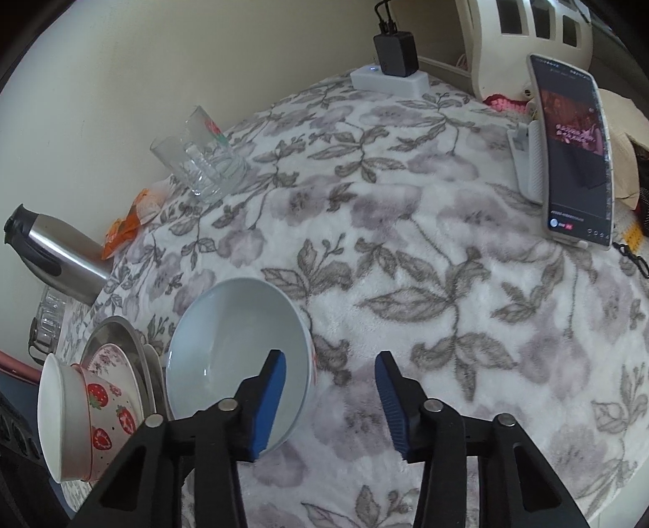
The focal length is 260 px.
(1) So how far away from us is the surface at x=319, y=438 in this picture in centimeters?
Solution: 13.9 cm
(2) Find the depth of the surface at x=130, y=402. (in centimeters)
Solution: 17.7 cm
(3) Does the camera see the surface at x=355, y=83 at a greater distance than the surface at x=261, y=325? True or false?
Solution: true
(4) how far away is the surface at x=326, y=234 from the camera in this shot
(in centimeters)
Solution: 21.2 cm
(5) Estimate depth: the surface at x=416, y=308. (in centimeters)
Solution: 15.9 cm
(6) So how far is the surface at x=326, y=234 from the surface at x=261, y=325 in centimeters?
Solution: 9.3 cm
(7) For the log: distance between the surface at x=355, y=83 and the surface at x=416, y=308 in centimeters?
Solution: 35.6 cm
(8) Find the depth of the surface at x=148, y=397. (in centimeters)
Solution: 13.9 cm
